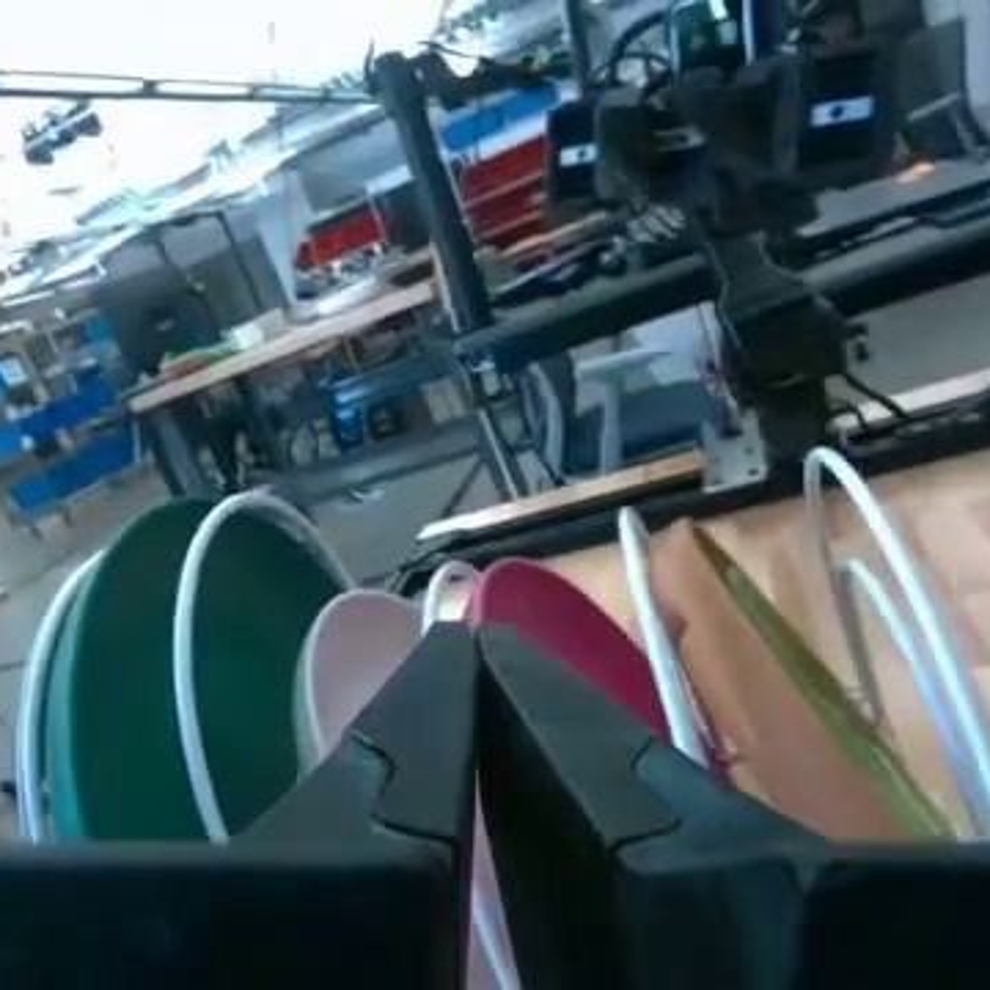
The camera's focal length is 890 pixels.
- claw tip to the large dark green plate seen at (248,581) distance: 23.8 cm
